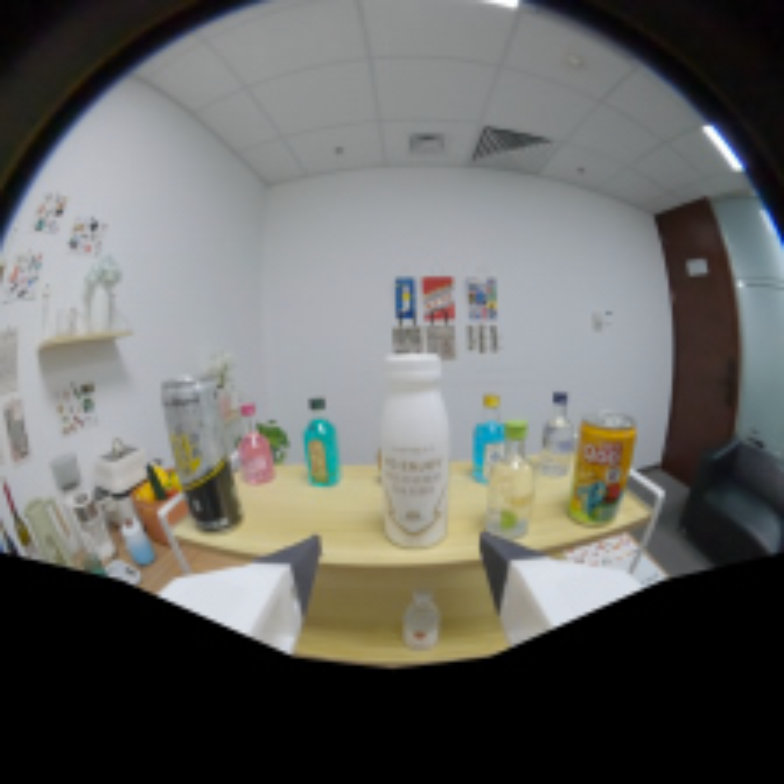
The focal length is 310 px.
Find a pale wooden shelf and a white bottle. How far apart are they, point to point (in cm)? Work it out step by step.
Pale wooden shelf: at (351, 533), depth ≈ 24.5 cm
White bottle: at (414, 453), depth ≈ 20.6 cm
Gap across the image ≈ 9.5 cm
Depth gap = 24.5 − 20.6 = 3.9 cm
Total distance = √(gap across the image² + depth gap²) = √(9.5² + 3.9²) = 10.3 cm
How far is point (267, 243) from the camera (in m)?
1.931
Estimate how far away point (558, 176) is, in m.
1.673
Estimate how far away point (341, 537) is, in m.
0.239
